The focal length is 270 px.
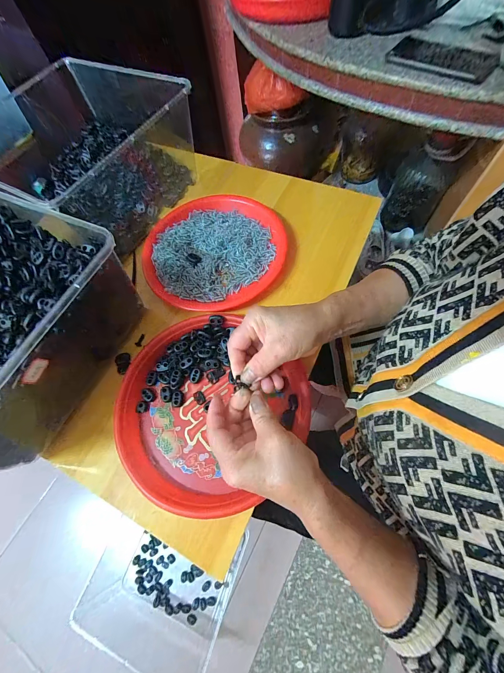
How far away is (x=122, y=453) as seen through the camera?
0.315 metres

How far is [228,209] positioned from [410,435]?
44.2 cm

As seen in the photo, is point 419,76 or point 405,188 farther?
point 405,188

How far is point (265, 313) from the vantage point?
0.270 metres

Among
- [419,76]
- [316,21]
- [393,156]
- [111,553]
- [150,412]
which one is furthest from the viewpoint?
[393,156]

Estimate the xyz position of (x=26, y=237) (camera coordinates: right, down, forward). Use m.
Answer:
(-0.299, -0.131, 0.356)

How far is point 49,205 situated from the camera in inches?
12.72

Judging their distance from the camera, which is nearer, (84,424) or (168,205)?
(84,424)

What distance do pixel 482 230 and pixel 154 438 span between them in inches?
15.82

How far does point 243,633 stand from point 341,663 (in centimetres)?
22.9

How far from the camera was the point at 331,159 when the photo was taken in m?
1.153

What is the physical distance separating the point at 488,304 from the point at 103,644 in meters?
0.901

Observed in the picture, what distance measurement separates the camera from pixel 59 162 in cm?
52.4

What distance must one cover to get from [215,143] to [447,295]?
120.1 centimetres

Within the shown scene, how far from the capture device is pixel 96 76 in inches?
19.58

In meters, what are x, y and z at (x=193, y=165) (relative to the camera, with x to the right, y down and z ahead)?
(-0.117, -0.338, 0.531)

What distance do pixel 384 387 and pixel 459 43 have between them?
2.365 feet

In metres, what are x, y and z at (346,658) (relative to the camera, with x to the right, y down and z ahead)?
(0.216, 0.734, 0.613)

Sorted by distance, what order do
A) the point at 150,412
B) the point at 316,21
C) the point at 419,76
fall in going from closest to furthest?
1. the point at 150,412
2. the point at 419,76
3. the point at 316,21

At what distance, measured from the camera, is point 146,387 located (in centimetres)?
36.7

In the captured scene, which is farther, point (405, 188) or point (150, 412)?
point (405, 188)

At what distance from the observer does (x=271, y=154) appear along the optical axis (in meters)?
0.942

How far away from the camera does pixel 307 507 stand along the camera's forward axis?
216 mm
